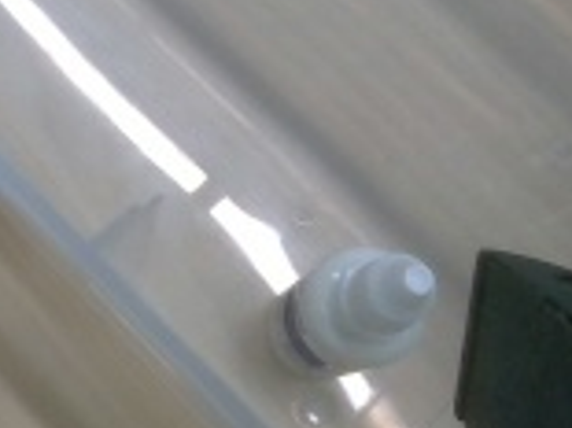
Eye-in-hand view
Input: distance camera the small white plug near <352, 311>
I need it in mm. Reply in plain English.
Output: It's about 192 mm away.
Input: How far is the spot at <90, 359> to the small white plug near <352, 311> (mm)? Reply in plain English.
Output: I'd say 89 mm.
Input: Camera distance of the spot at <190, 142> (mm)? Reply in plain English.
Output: Approximately 260 mm.
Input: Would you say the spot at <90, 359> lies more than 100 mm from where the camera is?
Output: Yes.
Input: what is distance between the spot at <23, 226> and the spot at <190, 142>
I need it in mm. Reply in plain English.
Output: Somewhere around 60 mm.
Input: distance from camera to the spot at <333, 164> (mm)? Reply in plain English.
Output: About 269 mm.
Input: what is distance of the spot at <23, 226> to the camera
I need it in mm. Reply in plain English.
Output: Its depth is about 242 mm.
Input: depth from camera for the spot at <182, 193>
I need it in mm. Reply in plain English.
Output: The spot at <182, 193> sits about 256 mm away.
